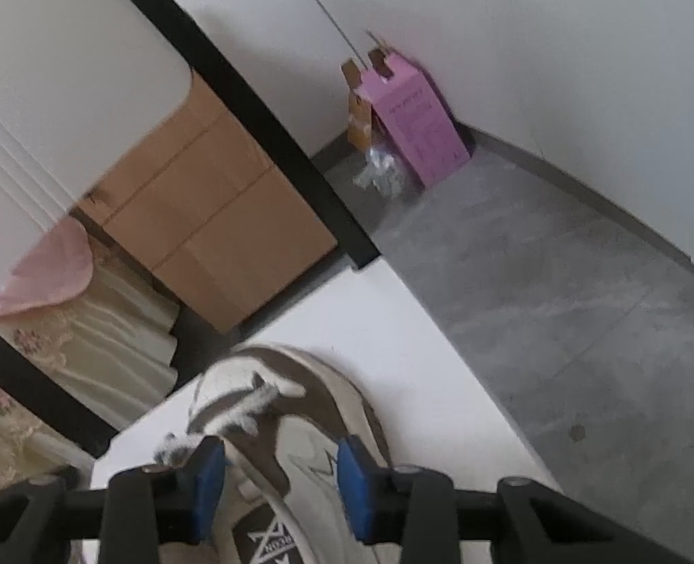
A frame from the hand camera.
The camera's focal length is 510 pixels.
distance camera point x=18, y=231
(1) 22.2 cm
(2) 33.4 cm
2

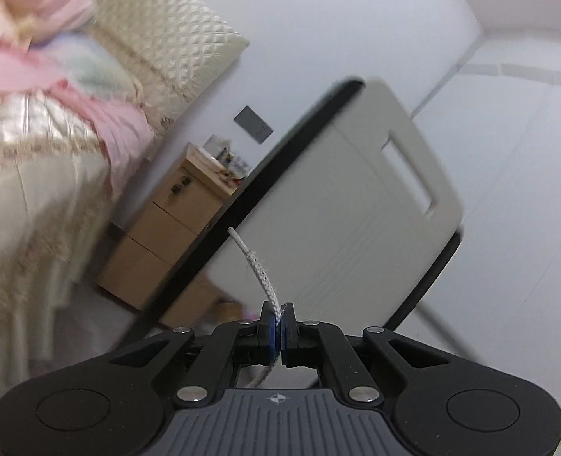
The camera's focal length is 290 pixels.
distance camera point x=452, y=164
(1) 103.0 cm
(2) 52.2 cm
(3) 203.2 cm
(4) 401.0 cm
1

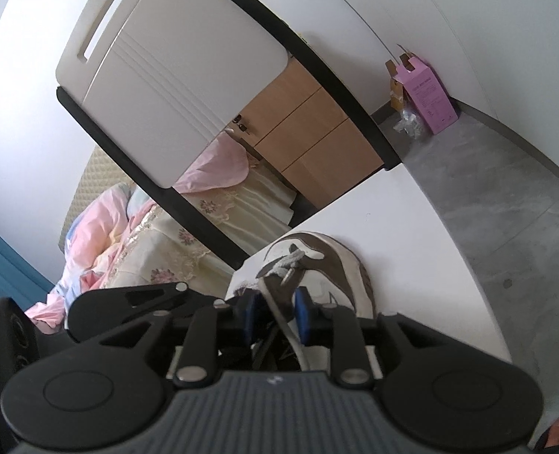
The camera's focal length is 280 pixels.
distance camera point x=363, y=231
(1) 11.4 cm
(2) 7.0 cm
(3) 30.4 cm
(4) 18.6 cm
3

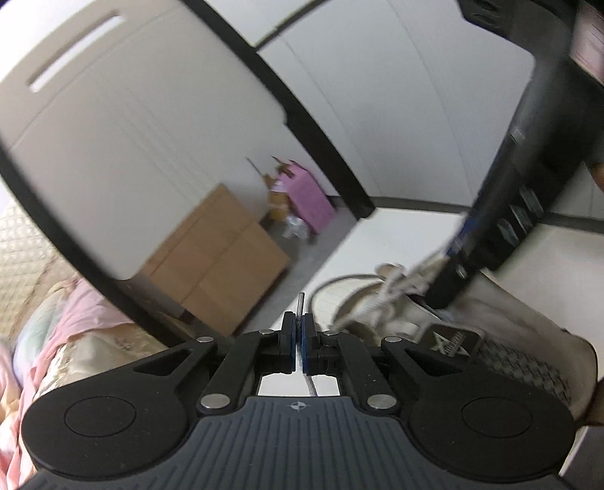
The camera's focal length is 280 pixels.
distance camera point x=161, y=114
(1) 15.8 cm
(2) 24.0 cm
2

